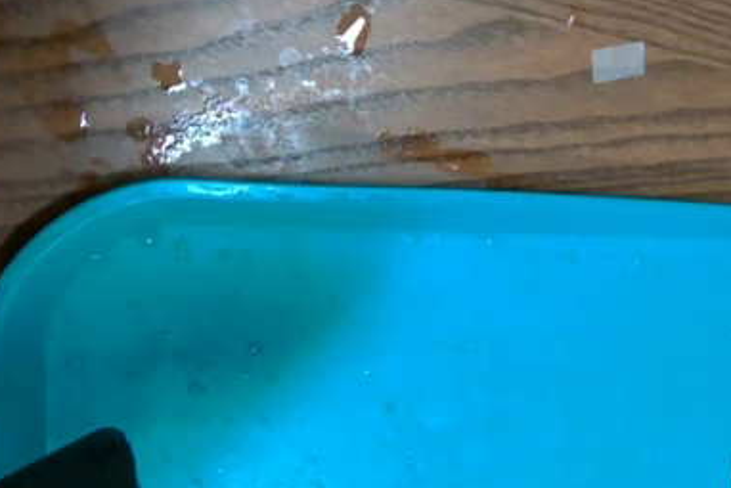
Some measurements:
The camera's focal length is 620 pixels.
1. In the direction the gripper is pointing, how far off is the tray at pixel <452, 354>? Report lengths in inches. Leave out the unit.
4.4
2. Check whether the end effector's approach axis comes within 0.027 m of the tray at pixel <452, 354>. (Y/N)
N
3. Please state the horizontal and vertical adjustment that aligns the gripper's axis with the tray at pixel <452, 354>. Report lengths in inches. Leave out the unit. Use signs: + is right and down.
0.3, 2.4
